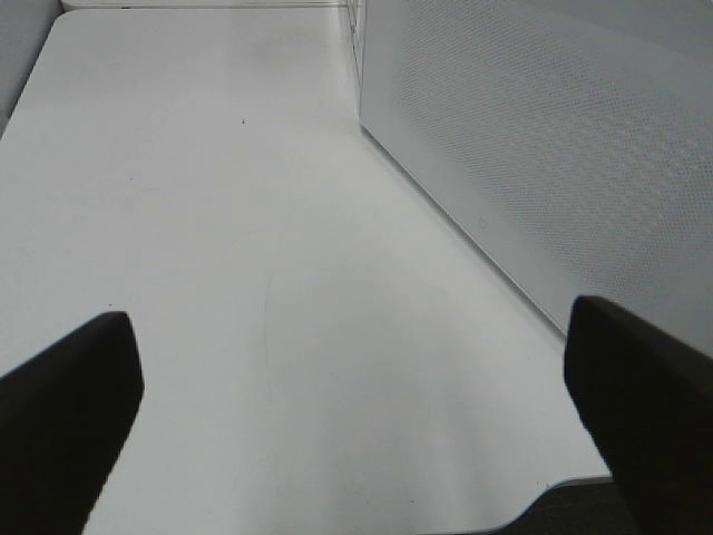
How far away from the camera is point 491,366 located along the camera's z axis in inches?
15.82

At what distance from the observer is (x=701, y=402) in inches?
3.18

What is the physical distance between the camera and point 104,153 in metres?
0.531

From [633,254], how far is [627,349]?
0.246 m

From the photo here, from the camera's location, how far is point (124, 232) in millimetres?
470

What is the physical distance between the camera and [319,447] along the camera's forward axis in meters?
0.361

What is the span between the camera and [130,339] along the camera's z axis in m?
0.120

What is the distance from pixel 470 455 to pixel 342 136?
1.076 ft

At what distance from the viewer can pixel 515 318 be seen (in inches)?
16.84

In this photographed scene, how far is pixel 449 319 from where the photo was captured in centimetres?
42.5

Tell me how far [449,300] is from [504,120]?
146mm

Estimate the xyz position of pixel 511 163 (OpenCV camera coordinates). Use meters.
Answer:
(0.109, -0.055, 0.380)

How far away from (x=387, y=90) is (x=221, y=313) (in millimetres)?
242

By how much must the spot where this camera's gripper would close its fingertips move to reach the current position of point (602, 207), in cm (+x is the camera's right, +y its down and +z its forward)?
(14.6, -5.2, 20.5)

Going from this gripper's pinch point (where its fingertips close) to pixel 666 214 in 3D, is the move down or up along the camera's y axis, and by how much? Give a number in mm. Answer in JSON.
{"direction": "up", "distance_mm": 47}

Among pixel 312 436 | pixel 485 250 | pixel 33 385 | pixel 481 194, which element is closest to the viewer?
pixel 33 385

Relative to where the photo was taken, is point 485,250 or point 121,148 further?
point 121,148

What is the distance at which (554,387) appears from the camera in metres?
0.393

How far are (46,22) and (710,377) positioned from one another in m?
0.765

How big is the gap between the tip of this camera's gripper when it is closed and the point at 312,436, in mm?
264

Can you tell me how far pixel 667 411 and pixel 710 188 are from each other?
0.218 metres

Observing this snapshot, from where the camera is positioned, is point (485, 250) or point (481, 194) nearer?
point (481, 194)

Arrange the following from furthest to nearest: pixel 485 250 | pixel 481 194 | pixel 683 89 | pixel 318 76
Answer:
pixel 318 76 → pixel 485 250 → pixel 481 194 → pixel 683 89

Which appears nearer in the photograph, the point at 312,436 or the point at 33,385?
the point at 33,385

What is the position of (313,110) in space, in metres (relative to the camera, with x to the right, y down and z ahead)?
(-0.043, -0.140, 0.583)

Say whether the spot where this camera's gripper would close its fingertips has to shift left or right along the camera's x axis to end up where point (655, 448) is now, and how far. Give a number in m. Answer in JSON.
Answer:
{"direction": "right", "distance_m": 0.051}

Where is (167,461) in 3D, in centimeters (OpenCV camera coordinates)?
(-11.9, 13.9, 35.2)
